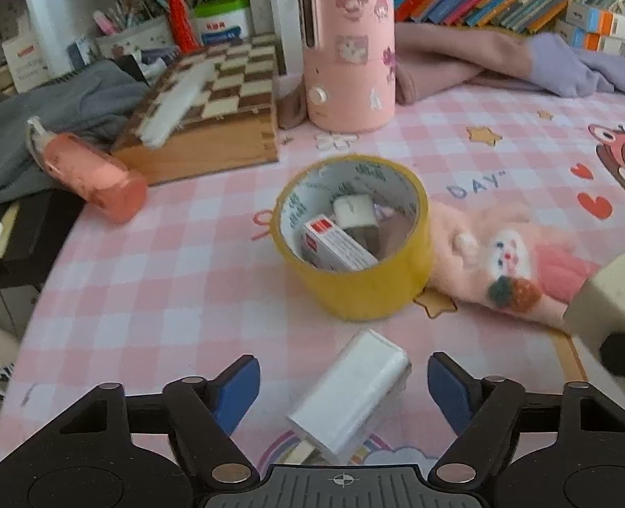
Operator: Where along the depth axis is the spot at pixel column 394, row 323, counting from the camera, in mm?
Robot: 205
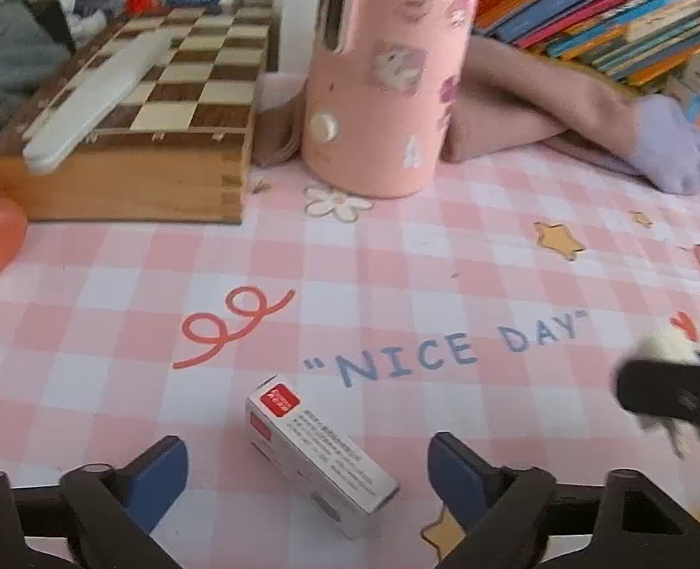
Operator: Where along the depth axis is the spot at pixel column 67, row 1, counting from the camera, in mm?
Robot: 421
